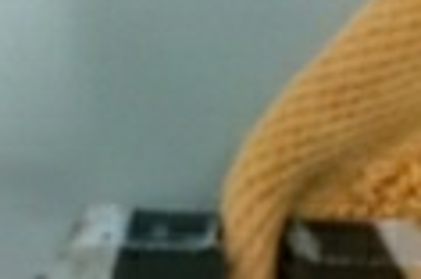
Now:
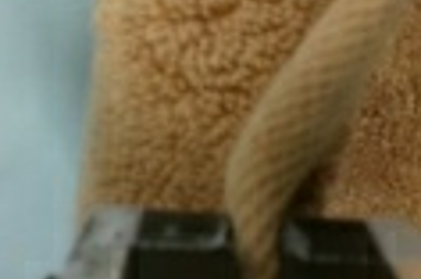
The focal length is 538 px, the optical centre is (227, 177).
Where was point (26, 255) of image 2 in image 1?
out of view
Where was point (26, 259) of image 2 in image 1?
out of view
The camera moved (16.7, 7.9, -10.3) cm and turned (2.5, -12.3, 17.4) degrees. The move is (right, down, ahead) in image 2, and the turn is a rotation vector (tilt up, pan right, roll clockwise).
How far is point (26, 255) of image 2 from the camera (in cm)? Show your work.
Same point in image 1: out of view, so can't triangulate
Depth by eye ≈ 19.7 cm
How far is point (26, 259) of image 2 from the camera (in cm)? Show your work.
Same point in image 1: out of view, so can't triangulate
Depth by eye ≈ 19.7 cm
